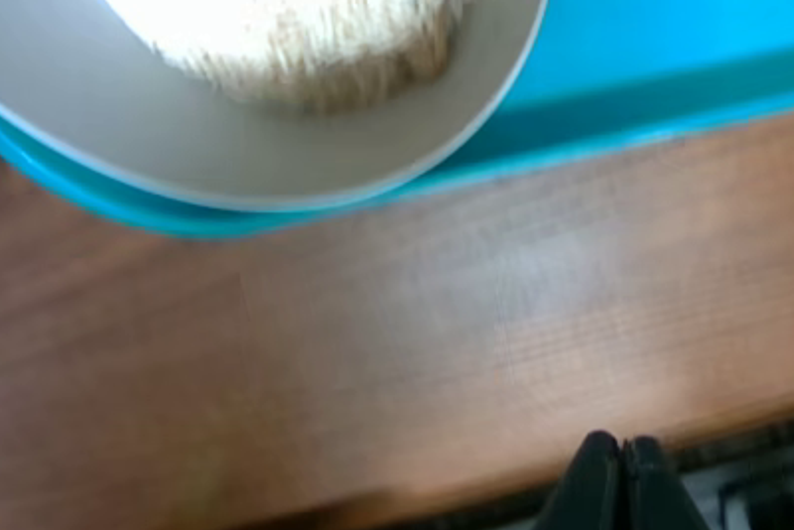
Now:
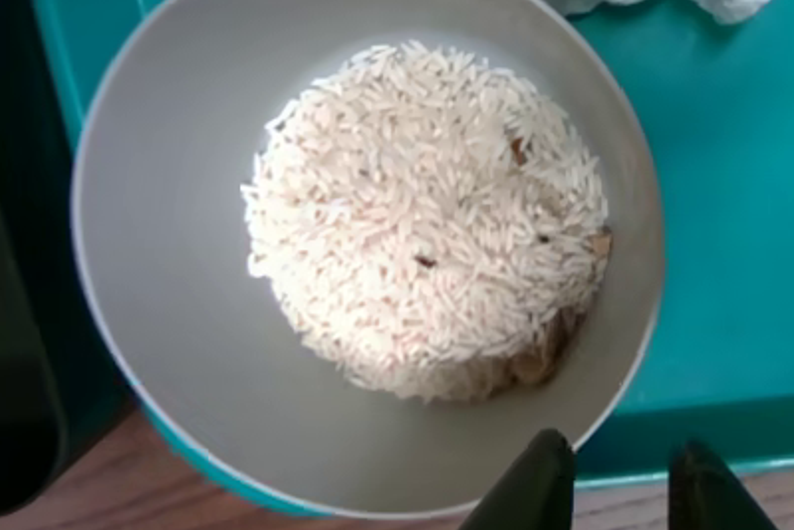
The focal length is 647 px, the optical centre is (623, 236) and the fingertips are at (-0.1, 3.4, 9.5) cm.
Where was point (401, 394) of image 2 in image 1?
[292, 106]
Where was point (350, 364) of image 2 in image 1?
[226, 80]
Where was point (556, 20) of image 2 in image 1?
out of view
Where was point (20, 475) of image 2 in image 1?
out of view
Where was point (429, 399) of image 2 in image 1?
[323, 110]
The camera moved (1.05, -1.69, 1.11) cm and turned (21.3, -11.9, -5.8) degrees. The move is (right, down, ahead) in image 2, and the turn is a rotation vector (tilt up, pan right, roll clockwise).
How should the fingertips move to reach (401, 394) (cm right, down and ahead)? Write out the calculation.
Same point in image 1: (292, 106)
Lens distortion: small
Without the rotation = (292, 106) rotated by (-21.3, 11.9, 5.8) degrees = (452, 327)
Parallax in y = 327 - 394 = -67 px
Pixels from centre = 327 - 236 = 91 px
Depth = (focal length * move down - pixels from centre * move ahead) / parallax = (647 * (-1.69) - 91 * 1.11) / (-67) = (-1093.43 - 101.01) / (-67) = -1194.44 / (-67) = 17.8 cm
Right of the camera = (x - centre x) * depth / focal length = (401 - 623) * 17.8 / 647 = -6.1 cm
Down from the camera = (y - centre y) * depth / focal length = (394 - 236) * 17.8 / 647 = 4.3 cm
From the fingertips = (right, down, depth) - fingertips = (-6.1, 4.3, 17.8) - (-0.1, 3.4, 9.5) = (-6.0, 0.9, 8.3) cm
Between the fingers? no
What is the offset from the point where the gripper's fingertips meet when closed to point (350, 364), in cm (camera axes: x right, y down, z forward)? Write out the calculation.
Same point in image 1: (226, 80)
Lens distortion: small
Without the rotation = (226, 80) rotated by (-21.3, 11.9, 5.8) degrees = (404, 299)
Parallax in y = 299 - 364 = -65 px
Pixels from centre = 299 - 236 = 63 px
Depth = (focal length * move down - pixels from centre * move ahead) / parallax = (647 * (-1.69) - 63 * 1.11) / (-65) = (-1093.43 - 69.93) / (-65) = -1163.36 / (-65) = 17.9 cm
Right of the camera = (x - centre x) * depth / focal length = (350 - 623) * 17.9 / 647 = -7.6 cm
Down from the camera = (y - centre y) * depth / focal length = (364 - 236) * 17.9 / 647 = 3.5 cm
From the fingertips = (right, down, depth) - fingertips = (-7.6, 3.5, 17.9) - (-0.1, 3.4, 9.5) = (-7.5, 0.1, 8.4) cm
Between the fingers? no
